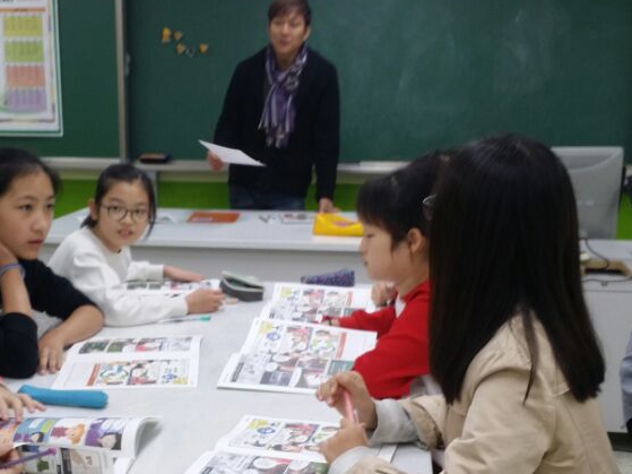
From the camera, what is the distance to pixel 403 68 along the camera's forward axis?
4440 mm

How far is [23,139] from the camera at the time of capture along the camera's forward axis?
4626 mm

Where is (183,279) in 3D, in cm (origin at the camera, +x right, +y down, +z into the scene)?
(-40, 13, 263)

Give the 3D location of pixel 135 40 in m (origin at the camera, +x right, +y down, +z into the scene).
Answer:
(-0.94, -1.02, 4.49)

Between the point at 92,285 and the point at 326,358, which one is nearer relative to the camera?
the point at 326,358

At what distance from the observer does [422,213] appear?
5.53ft

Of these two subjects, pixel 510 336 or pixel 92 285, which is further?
pixel 92 285

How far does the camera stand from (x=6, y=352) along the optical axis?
1.63 metres

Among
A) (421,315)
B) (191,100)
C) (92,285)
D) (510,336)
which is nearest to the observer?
(510,336)

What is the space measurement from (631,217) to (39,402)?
3.60 meters

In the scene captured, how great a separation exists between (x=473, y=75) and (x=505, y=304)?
342 centimetres

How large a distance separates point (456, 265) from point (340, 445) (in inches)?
12.0

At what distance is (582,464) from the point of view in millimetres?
1165

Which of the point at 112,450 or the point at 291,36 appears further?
the point at 291,36

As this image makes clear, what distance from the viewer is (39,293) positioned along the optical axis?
2.02 metres

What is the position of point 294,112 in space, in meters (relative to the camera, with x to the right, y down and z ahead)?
(-0.10, -0.58, 4.05)

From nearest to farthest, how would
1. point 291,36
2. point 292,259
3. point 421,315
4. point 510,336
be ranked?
point 510,336 → point 421,315 → point 292,259 → point 291,36

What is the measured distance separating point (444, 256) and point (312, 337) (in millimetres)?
762

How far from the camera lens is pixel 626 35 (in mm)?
4300

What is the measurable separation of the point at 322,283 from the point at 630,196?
1370mm

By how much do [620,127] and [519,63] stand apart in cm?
58

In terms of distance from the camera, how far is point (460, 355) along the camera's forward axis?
119 centimetres

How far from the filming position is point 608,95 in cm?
437
